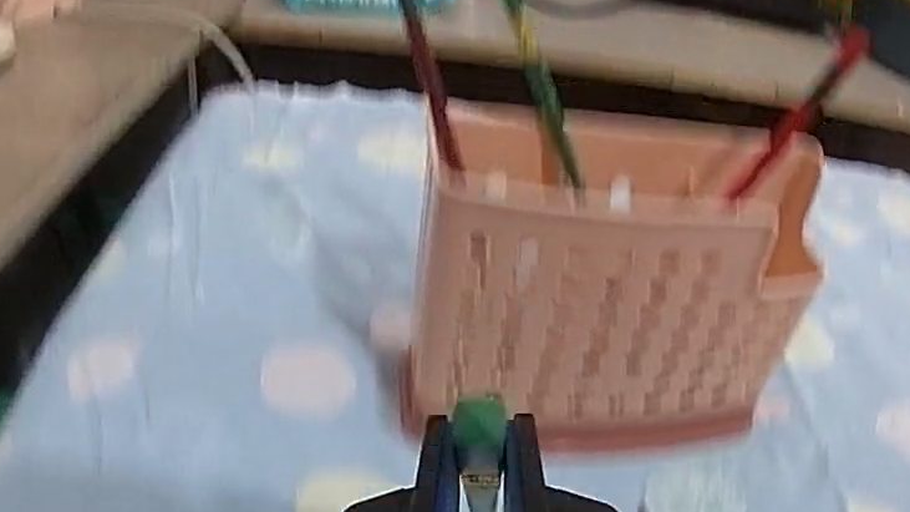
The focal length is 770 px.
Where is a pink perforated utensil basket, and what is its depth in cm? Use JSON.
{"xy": [634, 308], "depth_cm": 31.2}
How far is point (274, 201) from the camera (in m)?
0.499
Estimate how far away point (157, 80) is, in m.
0.570
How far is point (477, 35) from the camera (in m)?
0.764
